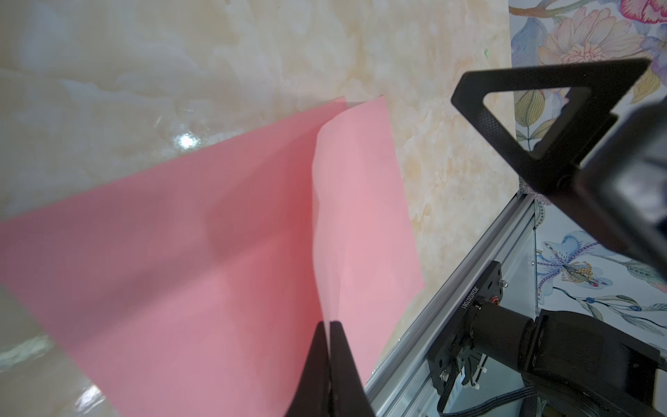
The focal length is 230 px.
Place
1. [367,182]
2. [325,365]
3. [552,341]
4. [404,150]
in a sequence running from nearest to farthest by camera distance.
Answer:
[325,365] → [367,182] → [404,150] → [552,341]

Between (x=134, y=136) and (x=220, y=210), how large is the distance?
49mm

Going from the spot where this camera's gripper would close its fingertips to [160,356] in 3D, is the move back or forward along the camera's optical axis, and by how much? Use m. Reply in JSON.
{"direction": "forward", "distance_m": 0.024}

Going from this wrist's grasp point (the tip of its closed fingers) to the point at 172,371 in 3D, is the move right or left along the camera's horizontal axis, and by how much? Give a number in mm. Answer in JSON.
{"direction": "left", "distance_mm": 83}

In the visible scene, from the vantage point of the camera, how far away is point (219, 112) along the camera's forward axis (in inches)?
5.00

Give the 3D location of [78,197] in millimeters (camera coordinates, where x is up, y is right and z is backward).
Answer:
(2, -105, -97)

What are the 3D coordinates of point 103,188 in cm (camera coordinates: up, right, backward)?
(0.6, -9.9, -10.2)

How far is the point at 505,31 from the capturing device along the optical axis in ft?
1.11

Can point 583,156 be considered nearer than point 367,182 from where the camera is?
Yes

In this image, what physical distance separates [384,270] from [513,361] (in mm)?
201

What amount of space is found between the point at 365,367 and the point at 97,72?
10.09 inches

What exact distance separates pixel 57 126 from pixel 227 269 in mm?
91

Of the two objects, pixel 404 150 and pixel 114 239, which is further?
pixel 404 150

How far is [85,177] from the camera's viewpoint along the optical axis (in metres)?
0.10

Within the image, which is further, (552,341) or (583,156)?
(552,341)

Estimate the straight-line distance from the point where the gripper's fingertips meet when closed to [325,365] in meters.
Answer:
0.03

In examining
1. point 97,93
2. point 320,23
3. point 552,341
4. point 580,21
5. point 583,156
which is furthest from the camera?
point 580,21

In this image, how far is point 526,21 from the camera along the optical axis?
15.49 inches

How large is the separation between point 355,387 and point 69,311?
123 mm

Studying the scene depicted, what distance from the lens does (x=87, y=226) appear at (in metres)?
0.10

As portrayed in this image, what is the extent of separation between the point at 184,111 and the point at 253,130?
0.115 feet

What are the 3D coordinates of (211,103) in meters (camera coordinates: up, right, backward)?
(0.050, -0.063, -0.124)

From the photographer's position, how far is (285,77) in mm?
148

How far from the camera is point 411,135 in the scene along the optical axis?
22.8cm

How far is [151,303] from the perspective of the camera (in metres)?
0.12

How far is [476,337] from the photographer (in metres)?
0.30

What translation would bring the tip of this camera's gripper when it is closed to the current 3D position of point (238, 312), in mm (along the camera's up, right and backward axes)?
(-11, -55, -45)
